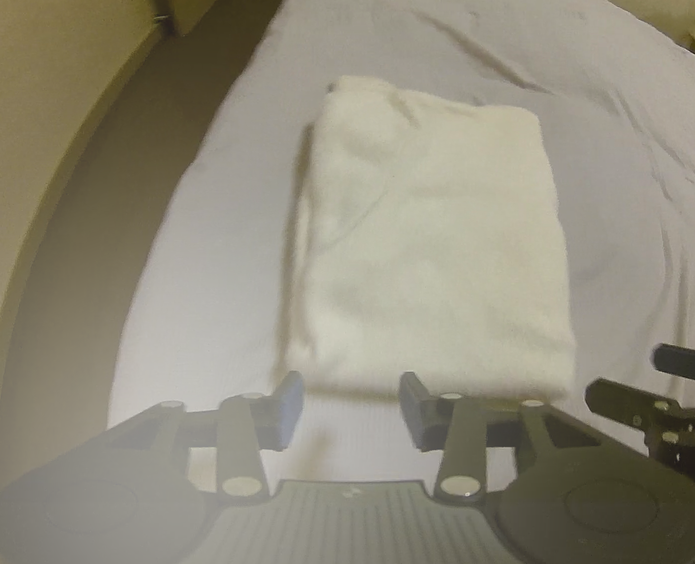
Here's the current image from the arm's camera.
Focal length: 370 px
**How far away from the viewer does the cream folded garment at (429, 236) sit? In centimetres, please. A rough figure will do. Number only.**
29

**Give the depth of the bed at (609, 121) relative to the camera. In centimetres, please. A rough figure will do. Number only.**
45

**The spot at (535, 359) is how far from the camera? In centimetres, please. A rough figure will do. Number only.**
26

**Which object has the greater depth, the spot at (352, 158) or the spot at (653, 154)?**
spot at (653, 154)

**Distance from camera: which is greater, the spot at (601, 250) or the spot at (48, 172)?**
spot at (48, 172)

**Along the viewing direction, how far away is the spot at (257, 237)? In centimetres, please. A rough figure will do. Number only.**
31

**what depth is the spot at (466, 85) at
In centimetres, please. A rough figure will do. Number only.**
42

